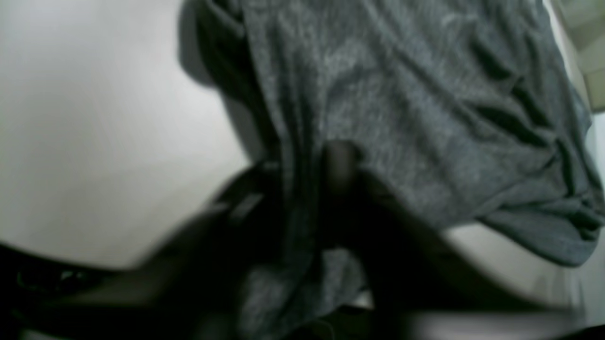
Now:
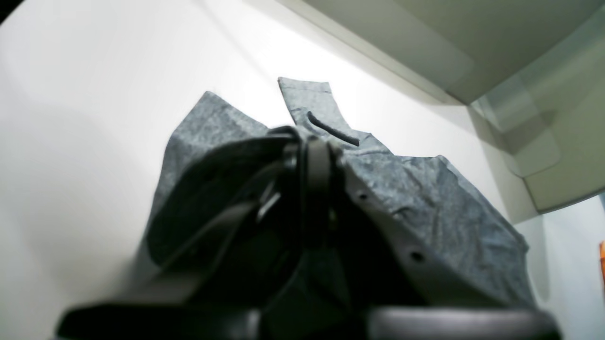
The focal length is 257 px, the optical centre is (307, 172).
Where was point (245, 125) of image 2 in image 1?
out of view
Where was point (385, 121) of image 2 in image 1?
out of view
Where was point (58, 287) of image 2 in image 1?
out of view
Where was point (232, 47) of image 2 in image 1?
out of view
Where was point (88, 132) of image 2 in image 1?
out of view
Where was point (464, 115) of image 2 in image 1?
out of view
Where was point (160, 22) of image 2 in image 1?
out of view
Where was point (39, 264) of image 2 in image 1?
out of view
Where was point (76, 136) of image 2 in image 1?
out of view
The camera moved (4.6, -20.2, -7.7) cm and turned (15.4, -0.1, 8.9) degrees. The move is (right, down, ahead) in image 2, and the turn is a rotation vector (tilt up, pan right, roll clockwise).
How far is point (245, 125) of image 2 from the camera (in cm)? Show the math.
Same point in image 1: out of view, so can't triangulate
Estimated depth ≈ 33.1 cm
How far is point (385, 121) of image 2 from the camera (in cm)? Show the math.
Same point in image 1: out of view, so can't triangulate
Estimated depth ≈ 49.0 cm
